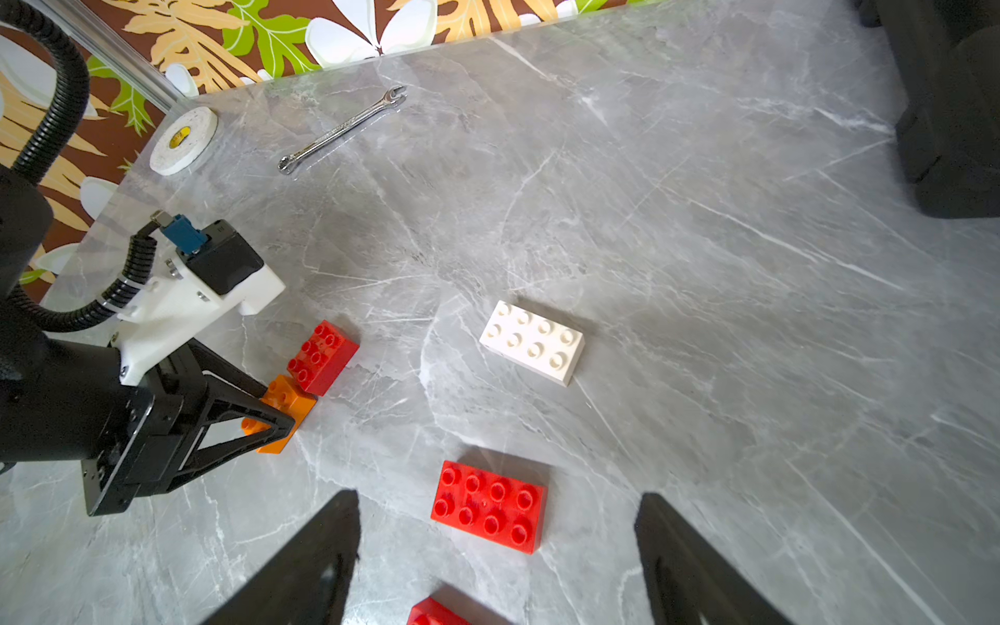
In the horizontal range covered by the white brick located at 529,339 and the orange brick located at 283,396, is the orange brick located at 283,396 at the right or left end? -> left
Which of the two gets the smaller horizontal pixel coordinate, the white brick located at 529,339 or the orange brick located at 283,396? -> the orange brick
